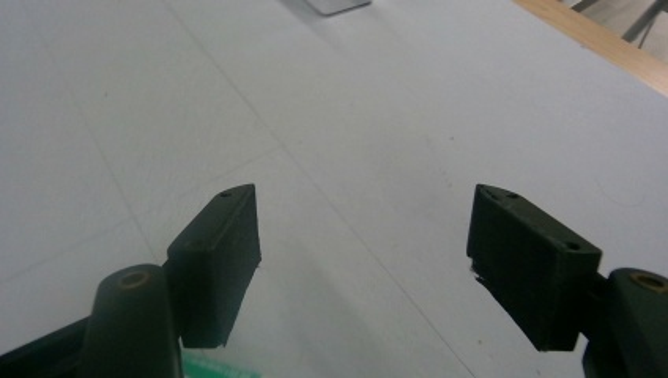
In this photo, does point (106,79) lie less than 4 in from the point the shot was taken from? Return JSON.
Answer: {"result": false}
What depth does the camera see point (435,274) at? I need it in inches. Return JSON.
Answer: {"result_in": 7.3}
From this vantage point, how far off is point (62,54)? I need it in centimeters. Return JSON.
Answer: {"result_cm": 23.9}
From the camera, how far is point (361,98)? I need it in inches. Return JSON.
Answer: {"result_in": 9.8}
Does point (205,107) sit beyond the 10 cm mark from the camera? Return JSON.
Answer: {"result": true}
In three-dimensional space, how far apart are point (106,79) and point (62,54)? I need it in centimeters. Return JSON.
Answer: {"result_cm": 4.2}
